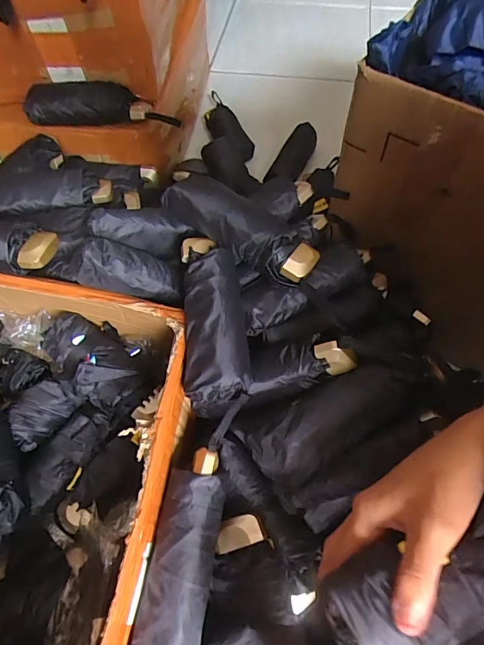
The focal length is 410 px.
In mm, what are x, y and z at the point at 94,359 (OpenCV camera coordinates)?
(-173, 44, 487)

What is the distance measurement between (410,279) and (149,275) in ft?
1.05

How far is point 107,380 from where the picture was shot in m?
0.48

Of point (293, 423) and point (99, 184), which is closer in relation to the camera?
point (293, 423)

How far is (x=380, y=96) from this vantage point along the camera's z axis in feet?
1.29

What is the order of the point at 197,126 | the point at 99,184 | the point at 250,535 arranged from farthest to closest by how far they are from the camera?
the point at 197,126 > the point at 99,184 > the point at 250,535

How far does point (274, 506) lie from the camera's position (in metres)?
0.41

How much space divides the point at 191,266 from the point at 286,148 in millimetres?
459

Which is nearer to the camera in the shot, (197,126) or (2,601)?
(2,601)

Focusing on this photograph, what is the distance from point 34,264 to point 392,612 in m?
0.43

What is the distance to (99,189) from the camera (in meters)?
0.55

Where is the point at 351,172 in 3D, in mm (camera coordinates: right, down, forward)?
(126, -174, 480)

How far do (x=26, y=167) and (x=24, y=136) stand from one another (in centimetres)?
6.9

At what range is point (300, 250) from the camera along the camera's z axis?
0.42 m

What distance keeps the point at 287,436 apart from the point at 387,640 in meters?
0.16

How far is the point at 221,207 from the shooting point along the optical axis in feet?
1.40

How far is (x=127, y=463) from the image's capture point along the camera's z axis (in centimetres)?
47.8

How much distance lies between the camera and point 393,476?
278 mm

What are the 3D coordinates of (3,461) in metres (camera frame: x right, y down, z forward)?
(-0.252, 0.147, 0.437)

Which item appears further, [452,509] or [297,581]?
[297,581]

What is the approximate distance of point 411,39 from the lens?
419 mm

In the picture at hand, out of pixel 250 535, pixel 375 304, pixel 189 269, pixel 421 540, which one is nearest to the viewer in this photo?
pixel 421 540

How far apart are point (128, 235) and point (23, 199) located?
0.17 meters
